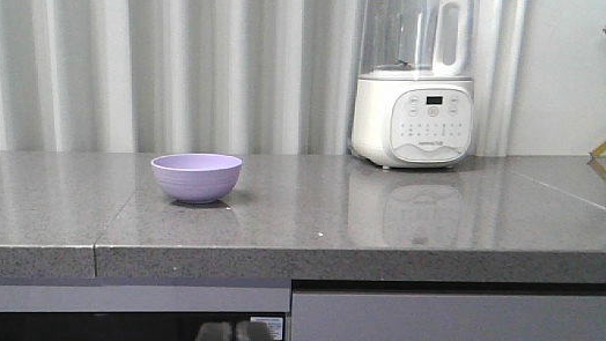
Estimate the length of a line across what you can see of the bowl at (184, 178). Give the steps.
True size ≈ 11.3 cm
Edge pixels: (156, 178), (237, 178)
Apparent size = 237 − 156 = 81 px
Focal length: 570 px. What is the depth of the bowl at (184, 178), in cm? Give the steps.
Distance = focal length × true size / apparent size = 570 × 11.3 / 81 = 79.5 cm
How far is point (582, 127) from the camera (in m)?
1.234
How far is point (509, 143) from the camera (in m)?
1.241
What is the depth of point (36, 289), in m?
0.668
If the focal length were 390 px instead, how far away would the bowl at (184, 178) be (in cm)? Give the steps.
Distance = focal length × true size / apparent size = 390 × 11.3 / 81 = 54.4 cm
